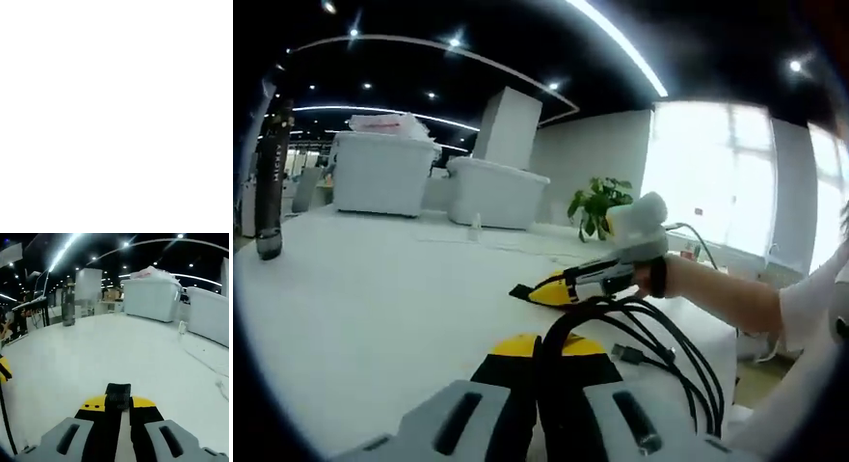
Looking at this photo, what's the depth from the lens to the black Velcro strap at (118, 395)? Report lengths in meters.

0.121 m.

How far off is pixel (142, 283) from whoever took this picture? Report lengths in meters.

0.541 m.

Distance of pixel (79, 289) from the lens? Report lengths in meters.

4.081 m.

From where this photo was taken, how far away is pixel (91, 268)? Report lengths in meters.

3.832 m.

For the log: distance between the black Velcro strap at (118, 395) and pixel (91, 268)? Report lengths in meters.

5.580 m.

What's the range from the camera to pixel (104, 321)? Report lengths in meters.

0.550 m.

